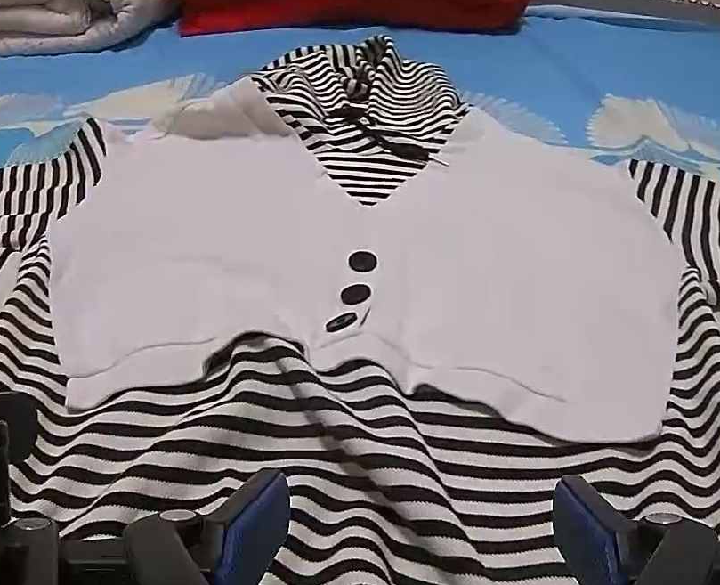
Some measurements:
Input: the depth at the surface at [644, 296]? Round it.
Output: I'd estimate 43 cm.
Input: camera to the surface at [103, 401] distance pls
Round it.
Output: The camera is 36 cm from the surface at [103, 401].
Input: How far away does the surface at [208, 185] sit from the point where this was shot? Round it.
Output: It's 57 cm away.
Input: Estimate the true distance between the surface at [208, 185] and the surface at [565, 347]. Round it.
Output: 34 cm or so.
